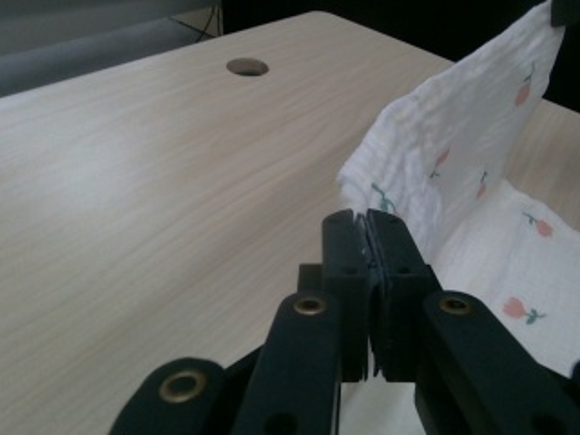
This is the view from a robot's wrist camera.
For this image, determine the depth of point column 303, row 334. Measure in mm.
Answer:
It's 64 millimeters away.
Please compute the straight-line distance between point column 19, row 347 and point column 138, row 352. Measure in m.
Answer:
Looks like 0.061 meters.
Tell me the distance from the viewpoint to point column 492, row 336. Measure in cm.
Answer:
6.0 centimeters or so.
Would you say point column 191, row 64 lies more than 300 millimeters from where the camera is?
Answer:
yes
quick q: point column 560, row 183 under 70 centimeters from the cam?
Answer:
yes
